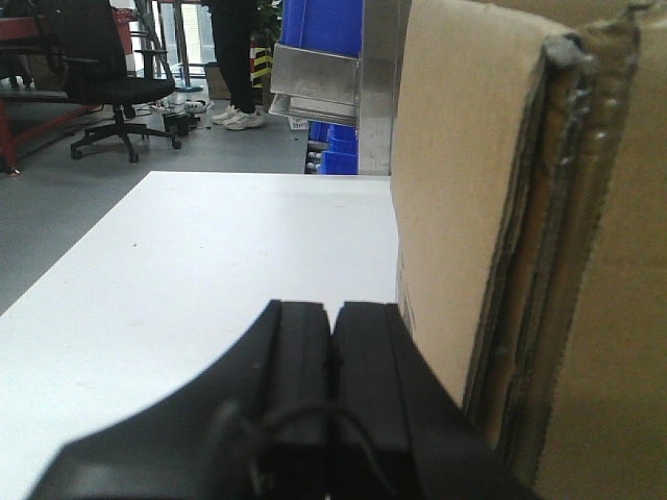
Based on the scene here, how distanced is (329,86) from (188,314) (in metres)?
0.453

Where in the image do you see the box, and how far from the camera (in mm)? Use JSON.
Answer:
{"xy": [459, 208], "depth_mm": 147}

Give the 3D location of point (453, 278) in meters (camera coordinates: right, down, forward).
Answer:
(0.038, 0.015, 0.148)

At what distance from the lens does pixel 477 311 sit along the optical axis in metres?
0.120

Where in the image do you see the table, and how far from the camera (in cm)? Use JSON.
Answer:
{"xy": [208, 260], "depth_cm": 55.4}

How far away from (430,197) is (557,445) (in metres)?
0.099

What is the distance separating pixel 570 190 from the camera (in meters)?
0.090

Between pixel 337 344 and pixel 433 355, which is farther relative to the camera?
pixel 433 355

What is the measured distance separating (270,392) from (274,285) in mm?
435

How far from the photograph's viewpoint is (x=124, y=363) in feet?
1.322

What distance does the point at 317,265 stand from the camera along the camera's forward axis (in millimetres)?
551

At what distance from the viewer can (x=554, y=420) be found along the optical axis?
106 mm

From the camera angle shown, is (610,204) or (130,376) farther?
(130,376)

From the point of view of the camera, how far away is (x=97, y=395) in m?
0.372

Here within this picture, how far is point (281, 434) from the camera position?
0.071 meters

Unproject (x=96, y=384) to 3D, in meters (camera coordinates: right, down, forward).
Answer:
(-0.166, 0.117, 0.381)

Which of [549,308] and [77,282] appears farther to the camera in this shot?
[77,282]

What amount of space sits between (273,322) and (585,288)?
58 mm

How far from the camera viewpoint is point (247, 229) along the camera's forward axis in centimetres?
62.6
